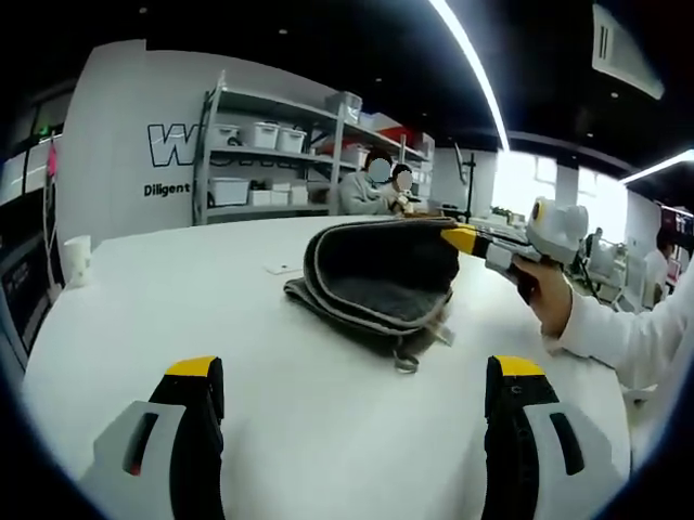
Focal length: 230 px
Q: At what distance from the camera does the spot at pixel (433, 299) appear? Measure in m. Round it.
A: roughly 0.26 m
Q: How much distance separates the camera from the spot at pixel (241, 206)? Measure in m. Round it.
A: roughly 2.04 m
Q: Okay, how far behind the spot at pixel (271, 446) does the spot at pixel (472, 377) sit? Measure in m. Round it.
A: roughly 0.07 m
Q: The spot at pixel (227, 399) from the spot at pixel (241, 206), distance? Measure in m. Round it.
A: roughly 2.23 m
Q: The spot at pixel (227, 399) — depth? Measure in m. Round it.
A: roughly 0.13 m
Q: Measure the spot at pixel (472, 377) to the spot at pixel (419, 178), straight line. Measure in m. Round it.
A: roughly 5.05 m
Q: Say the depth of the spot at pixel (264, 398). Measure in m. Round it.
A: roughly 0.14 m
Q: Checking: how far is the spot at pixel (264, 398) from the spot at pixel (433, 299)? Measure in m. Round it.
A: roughly 0.21 m
